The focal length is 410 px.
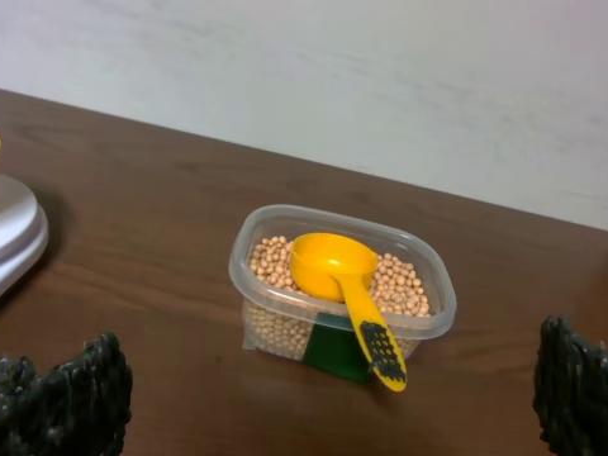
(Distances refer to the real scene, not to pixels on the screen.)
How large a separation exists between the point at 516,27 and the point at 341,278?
461 mm

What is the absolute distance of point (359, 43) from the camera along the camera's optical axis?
0.532 metres

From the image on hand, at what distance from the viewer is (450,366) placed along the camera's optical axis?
1.064 feet

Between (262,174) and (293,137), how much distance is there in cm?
9.1

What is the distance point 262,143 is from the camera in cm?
60.8

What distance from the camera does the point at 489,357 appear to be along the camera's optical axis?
0.340 metres

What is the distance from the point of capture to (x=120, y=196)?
430 mm

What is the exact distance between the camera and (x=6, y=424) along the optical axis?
6.5cm

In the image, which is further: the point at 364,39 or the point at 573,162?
the point at 573,162

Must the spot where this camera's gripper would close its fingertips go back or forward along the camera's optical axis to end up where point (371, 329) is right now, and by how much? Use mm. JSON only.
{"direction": "forward", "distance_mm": 135}

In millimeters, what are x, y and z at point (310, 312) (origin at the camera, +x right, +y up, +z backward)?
(4, -51, -249)

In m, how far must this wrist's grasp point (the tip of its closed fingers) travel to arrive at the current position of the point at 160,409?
0.195

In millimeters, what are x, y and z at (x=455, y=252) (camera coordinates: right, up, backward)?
(180, -29, -480)

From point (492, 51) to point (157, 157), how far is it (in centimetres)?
45.8

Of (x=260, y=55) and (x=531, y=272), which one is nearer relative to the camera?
(x=531, y=272)

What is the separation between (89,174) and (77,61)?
20.4 centimetres

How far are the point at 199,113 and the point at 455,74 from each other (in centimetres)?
35.9

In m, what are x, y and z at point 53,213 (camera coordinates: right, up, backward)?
(-0.229, 0.013, -0.385)

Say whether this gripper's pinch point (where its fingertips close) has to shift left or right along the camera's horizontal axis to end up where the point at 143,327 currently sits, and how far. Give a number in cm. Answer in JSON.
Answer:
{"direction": "left", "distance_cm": 11.8}

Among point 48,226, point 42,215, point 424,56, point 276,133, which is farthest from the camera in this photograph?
point 276,133

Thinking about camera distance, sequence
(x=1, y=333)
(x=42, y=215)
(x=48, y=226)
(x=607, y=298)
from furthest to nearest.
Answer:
(x=607, y=298) → (x=48, y=226) → (x=42, y=215) → (x=1, y=333)

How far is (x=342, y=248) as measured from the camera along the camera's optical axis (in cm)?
32.4

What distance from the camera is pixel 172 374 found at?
27.1 centimetres

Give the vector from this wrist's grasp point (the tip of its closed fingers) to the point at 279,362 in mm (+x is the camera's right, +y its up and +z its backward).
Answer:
(-22, -62, -201)

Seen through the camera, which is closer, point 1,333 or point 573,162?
point 1,333

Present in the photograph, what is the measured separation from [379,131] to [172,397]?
45.7cm

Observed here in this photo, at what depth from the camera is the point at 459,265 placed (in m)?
0.459
